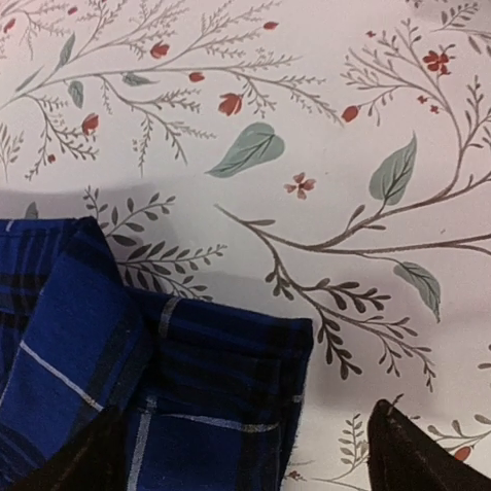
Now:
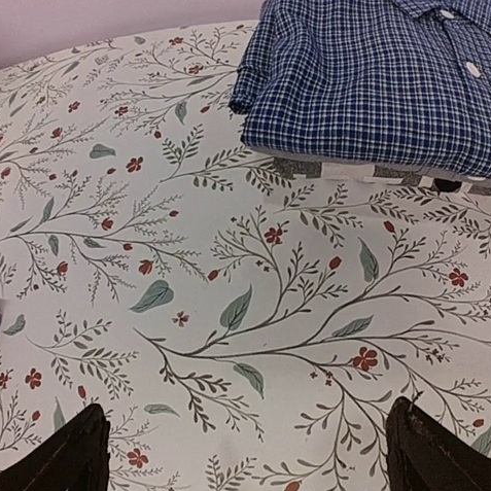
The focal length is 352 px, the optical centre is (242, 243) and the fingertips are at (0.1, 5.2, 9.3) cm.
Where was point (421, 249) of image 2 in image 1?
out of view
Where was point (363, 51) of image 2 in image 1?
out of view
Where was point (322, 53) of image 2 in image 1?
out of view
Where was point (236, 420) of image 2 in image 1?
[395, 358]
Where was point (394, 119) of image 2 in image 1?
out of view
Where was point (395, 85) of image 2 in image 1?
out of view
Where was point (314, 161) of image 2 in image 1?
out of view
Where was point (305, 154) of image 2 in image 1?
out of view
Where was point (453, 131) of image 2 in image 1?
out of view
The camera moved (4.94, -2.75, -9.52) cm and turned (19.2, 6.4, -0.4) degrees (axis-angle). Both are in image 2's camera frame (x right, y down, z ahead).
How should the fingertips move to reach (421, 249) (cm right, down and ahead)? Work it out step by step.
In image 1: out of view, so can't triangulate
Depth ≈ 23.0 cm
Right of the camera ≈ 12.8 cm
Down from the camera ≈ 0.4 cm
From the fingertips = (right, down, depth) - fingertips = (12.8, 0.4, 23.0) - (0.1, 5.2, 9.3) = (12.7, -4.8, 13.7) cm
If I closed now, would that point be between the fingertips? no
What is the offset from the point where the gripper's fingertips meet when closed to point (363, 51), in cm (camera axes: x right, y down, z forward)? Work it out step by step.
In image 1: out of view, so can't triangulate
Depth ≈ 20.6 cm
Right of the camera ≈ 8.3 cm
Down from the camera ≈ -13.1 cm
From the fingertips = (right, down, depth) - fingertips = (8.3, -13.1, 20.6) - (0.1, 5.2, 9.3) = (8.2, -18.3, 11.3) cm
If I closed now, would that point be between the fingertips? no
